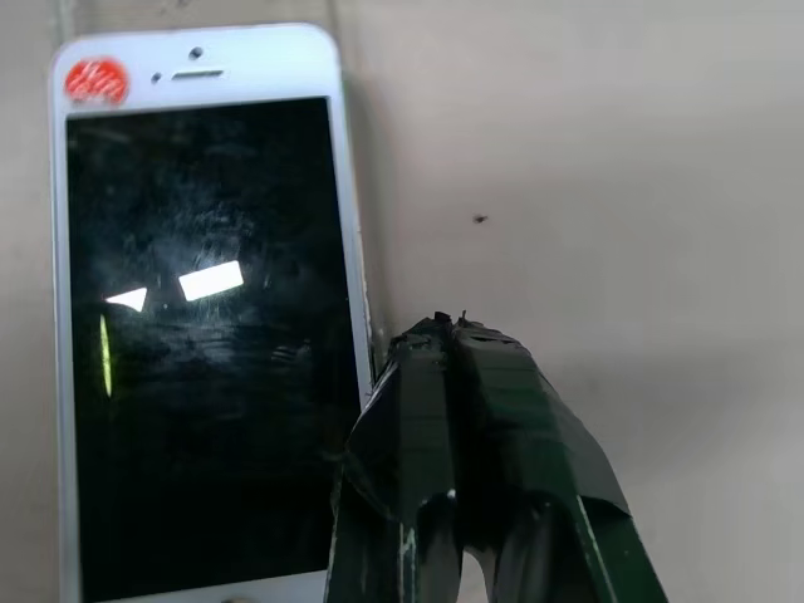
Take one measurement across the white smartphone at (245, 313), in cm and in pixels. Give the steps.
True size ≈ 6.0 cm
Endpoints: (57, 318), (367, 311)
Size in the image = sqrt((367 - 57)^2 + (318 - 311)^2) = 310 px
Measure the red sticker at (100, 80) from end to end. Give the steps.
True size ≈ 1.2 cm
Endpoints: (67, 78), (129, 82)
Size in the image = sqrt((129 - 67)^2 + (82 - 78)^2) = 62 px
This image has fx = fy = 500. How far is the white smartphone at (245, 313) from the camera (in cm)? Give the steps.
Distance from the camera = focal length * true size / size in the image = 500 * 6.0 / 310 = 9.7 cm
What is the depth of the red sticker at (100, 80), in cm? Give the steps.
Distance from the camera = focal length * true size / size in the image = 500 * 1.2 / 62 = 9.7 cm
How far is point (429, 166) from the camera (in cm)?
11.1
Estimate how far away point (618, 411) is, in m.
0.10
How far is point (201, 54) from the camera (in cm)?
10.1
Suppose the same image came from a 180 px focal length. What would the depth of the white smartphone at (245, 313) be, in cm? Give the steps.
Distance from the camera = focal length * true size / size in the image = 180 * 6.0 / 310 = 3.5 cm
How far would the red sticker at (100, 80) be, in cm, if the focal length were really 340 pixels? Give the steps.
Distance from the camera = focal length * true size / size in the image = 340 * 1.2 / 62 = 6.6 cm
